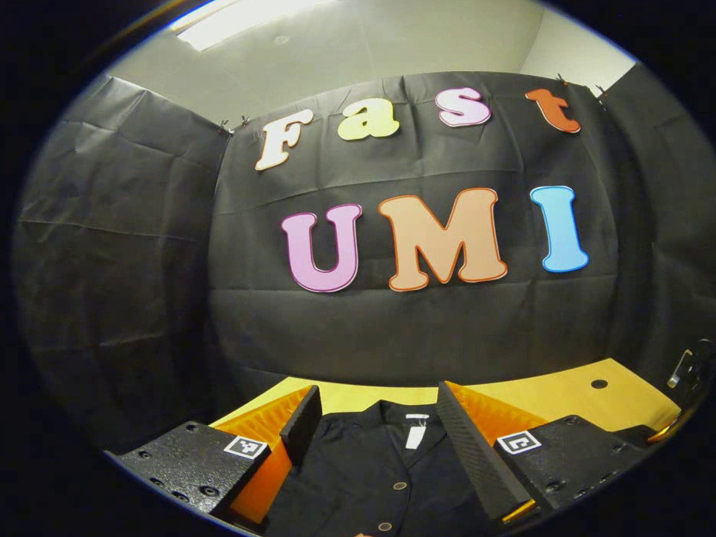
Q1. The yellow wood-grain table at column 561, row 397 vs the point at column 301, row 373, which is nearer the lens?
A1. the yellow wood-grain table at column 561, row 397

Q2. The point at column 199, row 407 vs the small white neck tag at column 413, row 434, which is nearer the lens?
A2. the small white neck tag at column 413, row 434

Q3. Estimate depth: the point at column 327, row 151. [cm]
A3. 76.4 centimeters

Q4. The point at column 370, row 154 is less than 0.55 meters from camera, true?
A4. no

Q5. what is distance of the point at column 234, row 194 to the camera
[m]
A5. 0.927 meters

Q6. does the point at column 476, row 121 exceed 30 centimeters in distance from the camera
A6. yes

